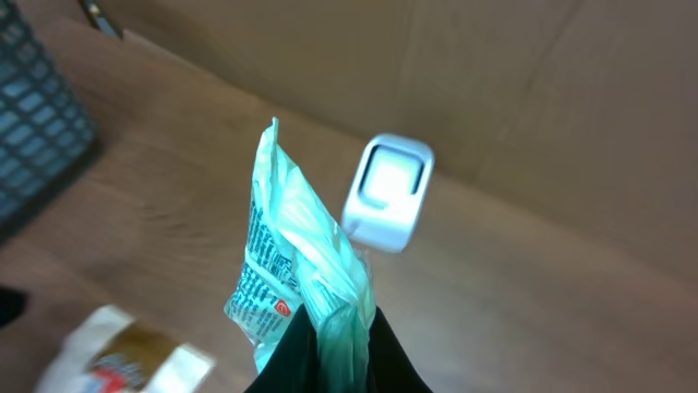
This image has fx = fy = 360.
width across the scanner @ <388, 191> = 91mm.
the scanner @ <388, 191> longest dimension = 150mm.
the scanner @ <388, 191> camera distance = 441mm.
